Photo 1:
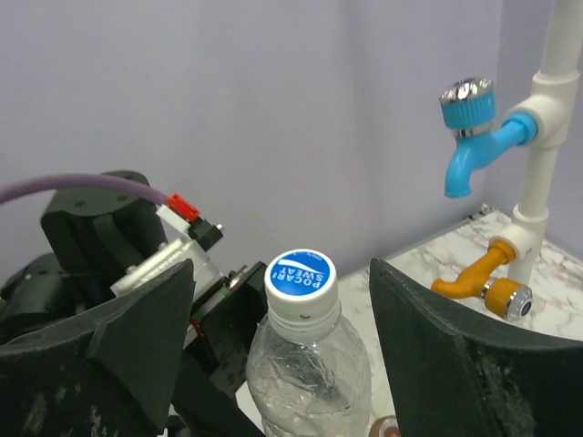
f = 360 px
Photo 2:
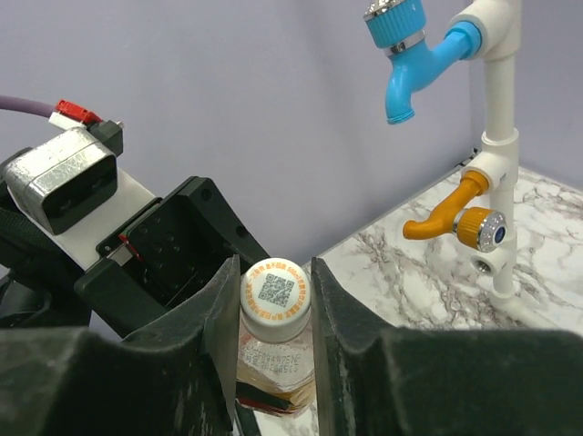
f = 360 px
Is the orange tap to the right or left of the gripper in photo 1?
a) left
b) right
b
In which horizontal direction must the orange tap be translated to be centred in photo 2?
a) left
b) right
a
